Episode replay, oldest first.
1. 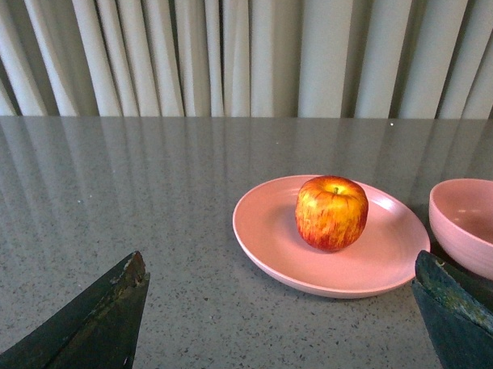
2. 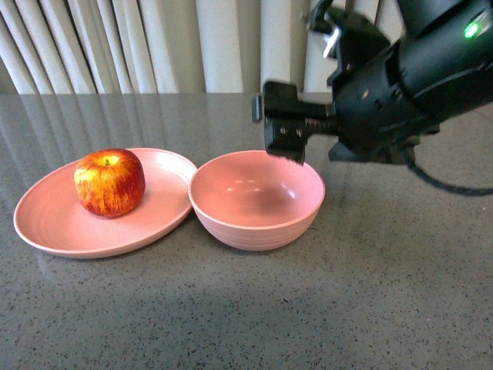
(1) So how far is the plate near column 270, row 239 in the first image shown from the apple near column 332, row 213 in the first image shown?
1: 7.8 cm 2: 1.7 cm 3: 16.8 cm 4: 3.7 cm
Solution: 1
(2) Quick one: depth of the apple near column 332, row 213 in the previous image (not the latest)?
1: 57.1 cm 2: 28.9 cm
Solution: 2
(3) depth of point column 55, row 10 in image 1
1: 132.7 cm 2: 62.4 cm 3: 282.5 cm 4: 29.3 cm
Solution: 2
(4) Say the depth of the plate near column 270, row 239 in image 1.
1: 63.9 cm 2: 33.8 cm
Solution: 2
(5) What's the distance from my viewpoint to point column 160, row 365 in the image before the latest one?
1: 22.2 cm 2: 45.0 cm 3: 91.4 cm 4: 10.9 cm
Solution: 1
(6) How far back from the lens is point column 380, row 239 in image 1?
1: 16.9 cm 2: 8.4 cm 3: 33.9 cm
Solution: 3
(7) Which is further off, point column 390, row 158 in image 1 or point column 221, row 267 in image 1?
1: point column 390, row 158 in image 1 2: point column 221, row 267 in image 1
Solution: 1
